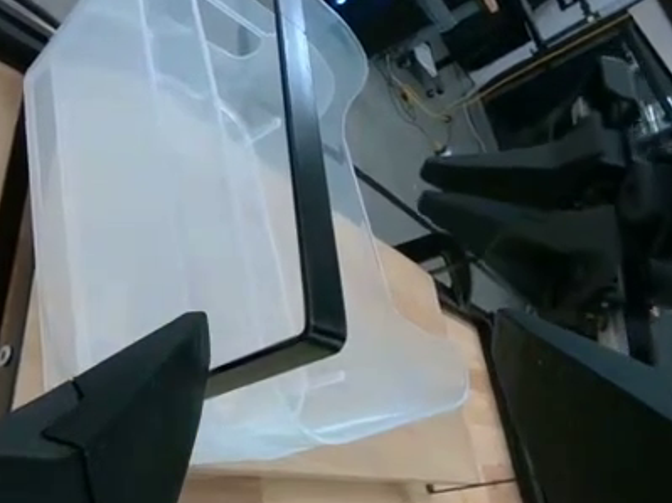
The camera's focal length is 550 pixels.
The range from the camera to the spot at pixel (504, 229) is 24.0 centimeters.
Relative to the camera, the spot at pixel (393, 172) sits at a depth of 308.0 centimeters.
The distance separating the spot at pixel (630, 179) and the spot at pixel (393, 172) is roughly 286.5 centimeters.
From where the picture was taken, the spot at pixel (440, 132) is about 410.0 centimeters away.
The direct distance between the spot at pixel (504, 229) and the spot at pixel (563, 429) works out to 16.4 centimeters.
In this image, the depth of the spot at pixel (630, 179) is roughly 25.0 centimeters.
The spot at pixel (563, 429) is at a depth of 8.5 centimeters.
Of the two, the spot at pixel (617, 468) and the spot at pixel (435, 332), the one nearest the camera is the spot at pixel (617, 468).
